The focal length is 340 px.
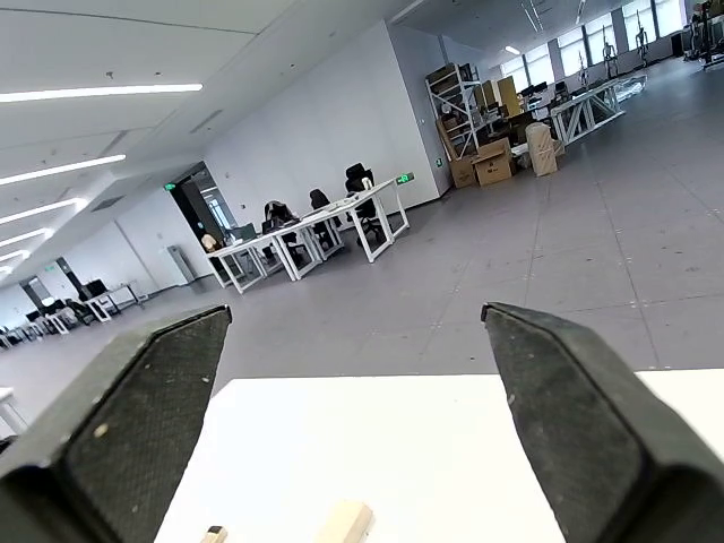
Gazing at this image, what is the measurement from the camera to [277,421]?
20.68 inches

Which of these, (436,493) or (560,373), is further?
(436,493)

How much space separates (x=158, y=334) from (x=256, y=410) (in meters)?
0.559

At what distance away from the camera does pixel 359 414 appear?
0.459 meters

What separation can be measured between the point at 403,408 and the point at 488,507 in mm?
160

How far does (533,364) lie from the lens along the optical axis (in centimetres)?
7.5

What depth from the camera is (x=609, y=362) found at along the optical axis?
2.43 inches

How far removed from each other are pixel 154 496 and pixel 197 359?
0.093ft

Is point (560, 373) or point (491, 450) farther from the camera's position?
point (491, 450)

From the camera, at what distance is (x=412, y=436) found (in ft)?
1.280

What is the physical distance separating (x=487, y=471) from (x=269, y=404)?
37.4 centimetres

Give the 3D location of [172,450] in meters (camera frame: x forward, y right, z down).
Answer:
(0.069, -0.037, 0.032)

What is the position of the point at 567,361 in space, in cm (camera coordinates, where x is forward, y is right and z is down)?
(6.4, 3.9, 1.3)

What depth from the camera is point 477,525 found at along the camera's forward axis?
27.7 cm

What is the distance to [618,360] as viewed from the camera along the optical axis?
2.46 inches

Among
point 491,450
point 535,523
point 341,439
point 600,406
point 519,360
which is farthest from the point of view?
point 341,439

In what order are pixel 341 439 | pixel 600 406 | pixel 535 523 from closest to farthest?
pixel 600 406 → pixel 535 523 → pixel 341 439

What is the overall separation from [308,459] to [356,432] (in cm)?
6.8

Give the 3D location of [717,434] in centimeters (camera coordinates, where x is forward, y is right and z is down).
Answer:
(26.0, 27.8, 11.1)

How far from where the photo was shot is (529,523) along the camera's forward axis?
0.859 feet

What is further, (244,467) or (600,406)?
(244,467)

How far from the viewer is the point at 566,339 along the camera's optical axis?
0.222 ft

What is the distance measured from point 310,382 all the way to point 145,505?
53.0 centimetres
